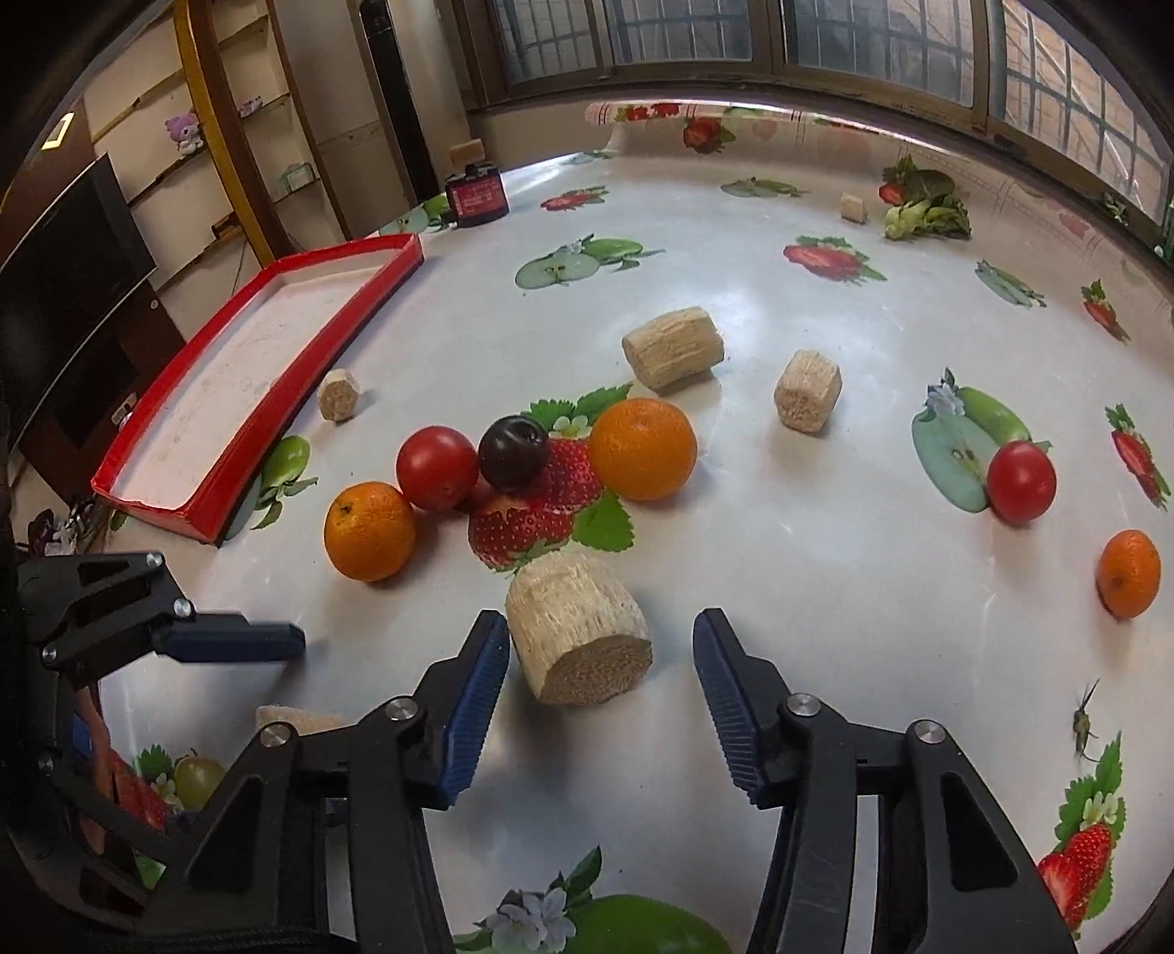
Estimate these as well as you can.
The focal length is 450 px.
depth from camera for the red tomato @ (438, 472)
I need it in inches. 6 inches, roughly.
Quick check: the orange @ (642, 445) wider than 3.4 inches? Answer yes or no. no
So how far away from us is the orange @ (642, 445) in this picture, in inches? The camera is 5 inches from the orange @ (642, 445).
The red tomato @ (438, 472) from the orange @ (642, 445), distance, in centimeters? My estimate is 7 centimeters.
